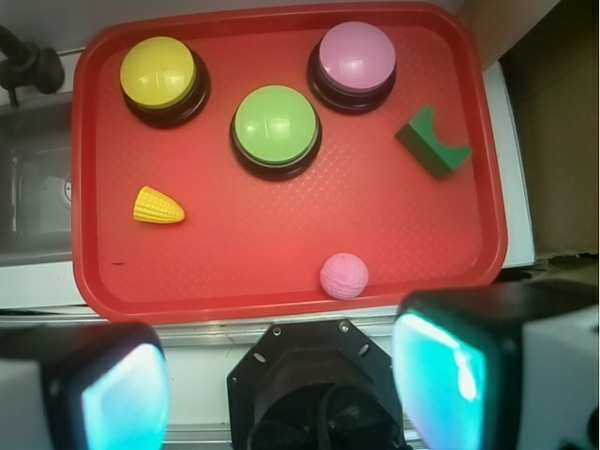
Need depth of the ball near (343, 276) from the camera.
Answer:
About 28.4 centimetres.
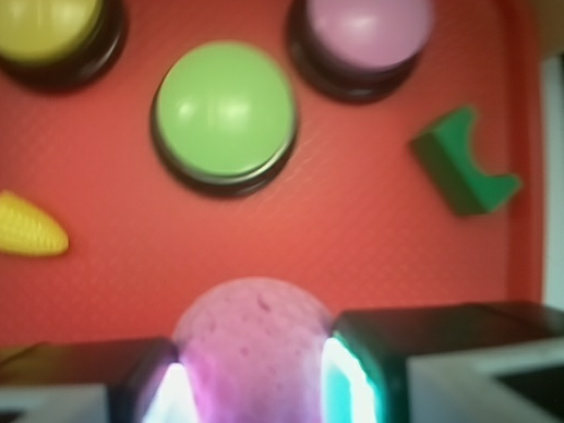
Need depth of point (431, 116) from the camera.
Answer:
About 25.9 centimetres.
